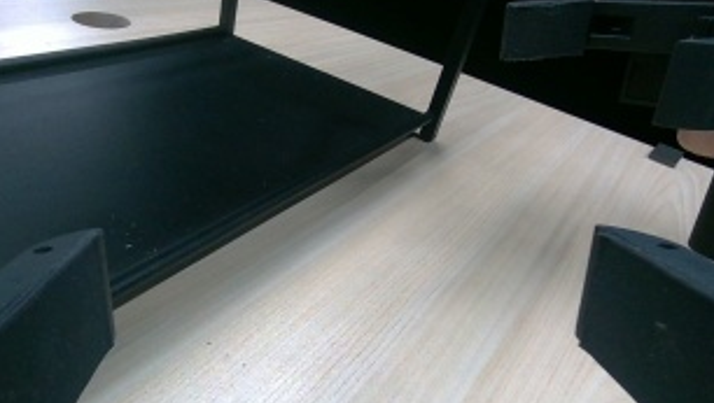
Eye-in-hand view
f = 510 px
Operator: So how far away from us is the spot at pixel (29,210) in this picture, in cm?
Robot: About 17.3 cm from the camera.
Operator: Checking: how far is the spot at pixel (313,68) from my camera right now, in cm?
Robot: I'd estimate 38.8 cm.
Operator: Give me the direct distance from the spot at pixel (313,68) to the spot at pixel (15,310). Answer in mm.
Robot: Around 348 mm, point to point.
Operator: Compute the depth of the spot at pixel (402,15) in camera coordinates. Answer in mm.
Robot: That's 874 mm.
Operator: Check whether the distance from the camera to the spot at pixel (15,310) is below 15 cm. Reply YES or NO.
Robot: YES
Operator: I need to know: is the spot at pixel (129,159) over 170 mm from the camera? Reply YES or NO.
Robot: YES
